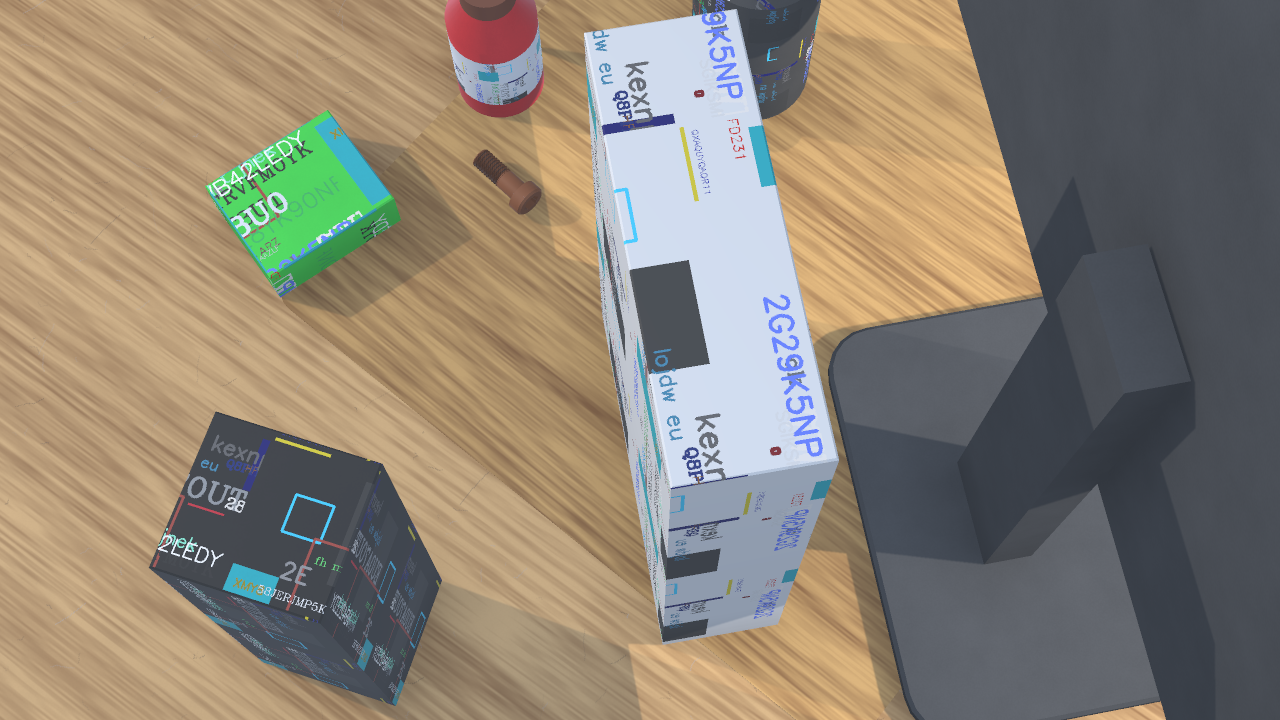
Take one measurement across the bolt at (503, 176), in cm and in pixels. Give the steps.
Physical size: about 4.2 cm
Opposite edges: (479, 152), (534, 206)
Size in pixels = sqrt((534 - 479)^2 + (206 - 152)^2) = 77 px
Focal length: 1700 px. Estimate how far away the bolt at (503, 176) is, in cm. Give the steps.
Distance from the camera = focal length * physical size / size in pixels = 1700 * 4.2 / 77 = 92.7 cm
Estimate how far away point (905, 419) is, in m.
0.89
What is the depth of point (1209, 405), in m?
0.61
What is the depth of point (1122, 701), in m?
0.84
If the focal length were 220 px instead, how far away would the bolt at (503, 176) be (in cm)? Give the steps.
Distance from the camera = focal length * physical size / size in pixels = 220 * 4.2 / 77 = 12.0 cm
